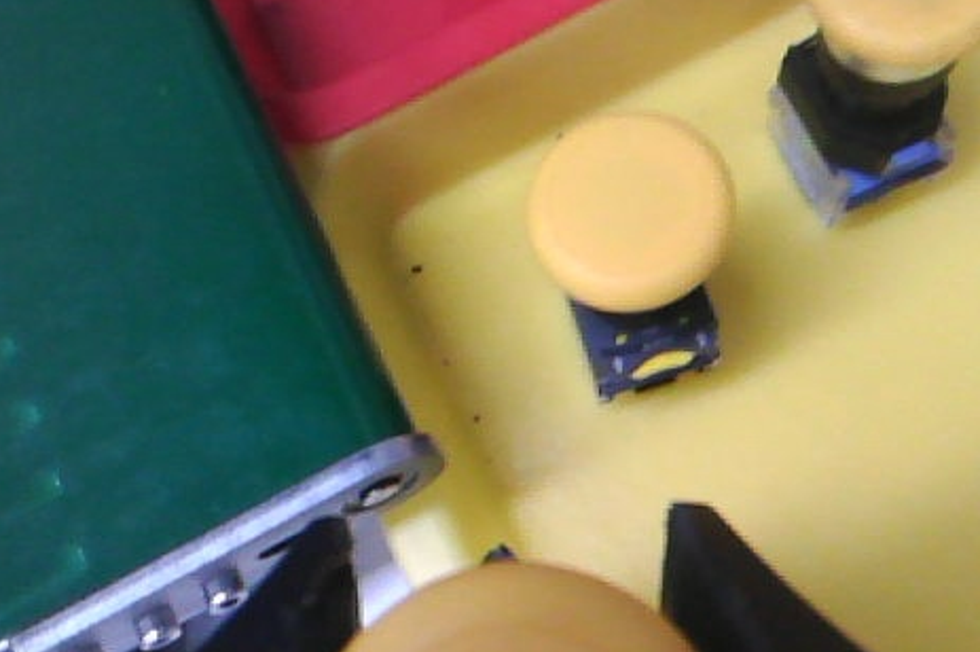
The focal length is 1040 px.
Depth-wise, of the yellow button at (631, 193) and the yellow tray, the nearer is the yellow button.
